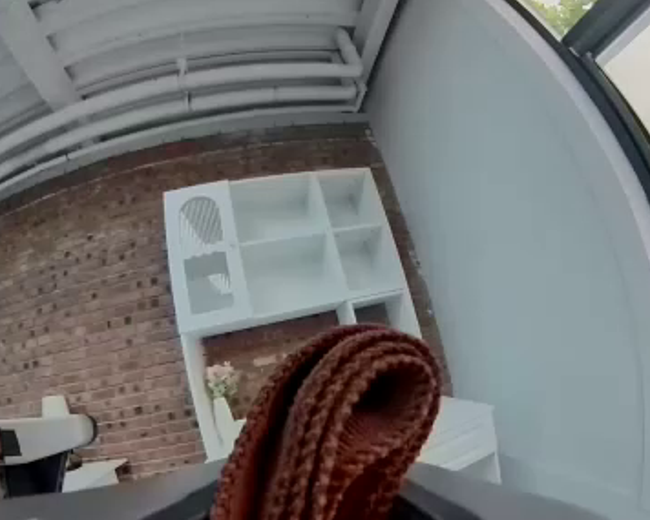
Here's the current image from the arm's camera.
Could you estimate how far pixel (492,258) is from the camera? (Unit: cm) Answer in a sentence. Along the camera's viewing axis, pixel (492,258) is 112.3 centimetres out.
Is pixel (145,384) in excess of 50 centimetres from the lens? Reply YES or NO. YES
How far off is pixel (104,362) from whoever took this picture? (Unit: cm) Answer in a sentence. The camera is separated from pixel (104,362) by 116.9 centimetres.
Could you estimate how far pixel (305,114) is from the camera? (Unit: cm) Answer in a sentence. From the viewpoint of this photo, pixel (305,114) is 187.5 centimetres away.
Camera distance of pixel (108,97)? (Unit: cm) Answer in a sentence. In camera coordinates, pixel (108,97) has a depth of 125.9 centimetres.
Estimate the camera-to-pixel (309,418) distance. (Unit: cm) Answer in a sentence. The depth of pixel (309,418) is 5.7 centimetres.
